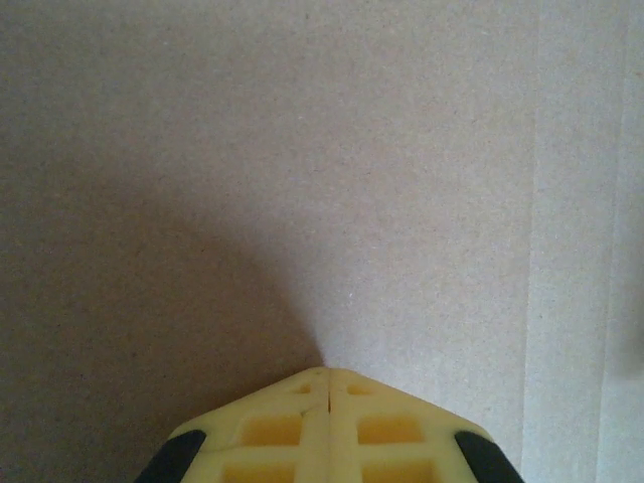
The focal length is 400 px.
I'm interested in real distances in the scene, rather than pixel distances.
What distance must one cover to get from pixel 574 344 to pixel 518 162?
0.079 meters

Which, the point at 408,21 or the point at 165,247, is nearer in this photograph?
the point at 165,247

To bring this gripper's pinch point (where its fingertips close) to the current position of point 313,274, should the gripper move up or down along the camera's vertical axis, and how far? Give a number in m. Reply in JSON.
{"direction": "up", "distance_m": 0.027}

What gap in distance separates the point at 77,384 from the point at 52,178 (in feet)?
0.121

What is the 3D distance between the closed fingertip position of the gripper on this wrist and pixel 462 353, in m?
0.051

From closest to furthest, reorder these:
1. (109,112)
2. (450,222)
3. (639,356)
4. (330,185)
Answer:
(109,112) < (330,185) < (450,222) < (639,356)

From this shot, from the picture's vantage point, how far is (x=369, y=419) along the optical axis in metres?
0.072

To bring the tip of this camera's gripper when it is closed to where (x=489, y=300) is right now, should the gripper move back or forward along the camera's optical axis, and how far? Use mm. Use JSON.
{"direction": "forward", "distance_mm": 31}

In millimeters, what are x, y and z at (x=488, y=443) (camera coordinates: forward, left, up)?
(62, -26, -31)

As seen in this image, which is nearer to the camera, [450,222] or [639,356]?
[450,222]

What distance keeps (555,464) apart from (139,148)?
0.183 m

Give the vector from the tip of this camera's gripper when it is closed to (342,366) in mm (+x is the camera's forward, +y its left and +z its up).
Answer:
(6, -4, 3)

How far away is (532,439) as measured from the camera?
5.74 inches

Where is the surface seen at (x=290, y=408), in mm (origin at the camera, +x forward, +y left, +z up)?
(72, 5, -30)

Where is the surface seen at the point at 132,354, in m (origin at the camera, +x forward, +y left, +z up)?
(0.075, 0.036, -0.021)

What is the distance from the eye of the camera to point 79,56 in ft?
0.217

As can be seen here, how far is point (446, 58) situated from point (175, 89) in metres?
0.071

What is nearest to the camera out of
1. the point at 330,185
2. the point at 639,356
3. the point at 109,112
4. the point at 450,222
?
the point at 109,112

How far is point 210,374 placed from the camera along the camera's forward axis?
3.28 inches

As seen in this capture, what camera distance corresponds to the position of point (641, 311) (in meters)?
0.178

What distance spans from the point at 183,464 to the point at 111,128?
0.185 feet

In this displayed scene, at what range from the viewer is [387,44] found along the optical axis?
0.315ft

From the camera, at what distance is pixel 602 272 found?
158 mm

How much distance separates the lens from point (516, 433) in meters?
0.140

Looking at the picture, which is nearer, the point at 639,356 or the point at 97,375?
the point at 97,375

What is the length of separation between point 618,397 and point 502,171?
13.0cm

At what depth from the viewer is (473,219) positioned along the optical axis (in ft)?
0.386
